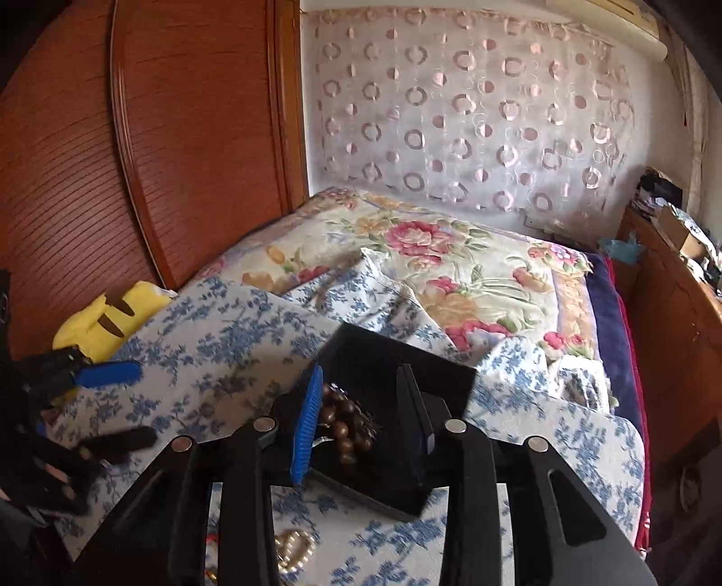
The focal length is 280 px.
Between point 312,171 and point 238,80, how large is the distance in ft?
4.693

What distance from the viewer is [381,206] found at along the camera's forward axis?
1.269m

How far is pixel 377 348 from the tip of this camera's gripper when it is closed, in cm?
11.4

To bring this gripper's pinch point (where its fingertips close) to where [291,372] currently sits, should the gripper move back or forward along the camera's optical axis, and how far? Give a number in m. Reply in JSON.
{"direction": "forward", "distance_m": 0.150}

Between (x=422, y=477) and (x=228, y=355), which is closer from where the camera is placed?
(x=422, y=477)

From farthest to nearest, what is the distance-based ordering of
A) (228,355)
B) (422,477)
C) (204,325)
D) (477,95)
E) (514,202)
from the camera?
(514,202)
(477,95)
(204,325)
(228,355)
(422,477)

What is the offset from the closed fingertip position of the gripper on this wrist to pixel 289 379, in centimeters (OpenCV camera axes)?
(-7.3, 4.1, 14.4)

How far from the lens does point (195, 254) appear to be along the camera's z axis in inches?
35.03

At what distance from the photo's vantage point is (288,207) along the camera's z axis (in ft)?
4.310

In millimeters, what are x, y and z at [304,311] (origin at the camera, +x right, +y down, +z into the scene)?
(-70, 10, 347)

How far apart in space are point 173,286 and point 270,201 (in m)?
0.596

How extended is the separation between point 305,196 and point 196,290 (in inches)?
79.38

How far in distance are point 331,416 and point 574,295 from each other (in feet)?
3.303

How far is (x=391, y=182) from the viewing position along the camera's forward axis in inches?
76.32

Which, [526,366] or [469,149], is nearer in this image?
[526,366]

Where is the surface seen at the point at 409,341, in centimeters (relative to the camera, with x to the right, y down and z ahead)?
(11.5, 8.6, 62.7)

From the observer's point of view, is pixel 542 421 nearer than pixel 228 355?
Yes

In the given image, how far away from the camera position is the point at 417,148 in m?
1.688

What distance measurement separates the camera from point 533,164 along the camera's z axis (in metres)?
1.389

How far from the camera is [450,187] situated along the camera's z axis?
1771 mm

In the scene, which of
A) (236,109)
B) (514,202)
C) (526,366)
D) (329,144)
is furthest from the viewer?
(329,144)

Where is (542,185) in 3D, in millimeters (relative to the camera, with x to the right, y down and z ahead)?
(1220, -789, 1442)

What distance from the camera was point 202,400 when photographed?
0.249 meters

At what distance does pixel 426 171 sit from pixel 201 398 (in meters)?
1.952

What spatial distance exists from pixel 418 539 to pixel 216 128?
1.172 metres

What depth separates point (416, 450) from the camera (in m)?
0.072

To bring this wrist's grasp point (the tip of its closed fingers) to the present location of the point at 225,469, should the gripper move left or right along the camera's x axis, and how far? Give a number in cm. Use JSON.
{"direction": "left", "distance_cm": 3.7}
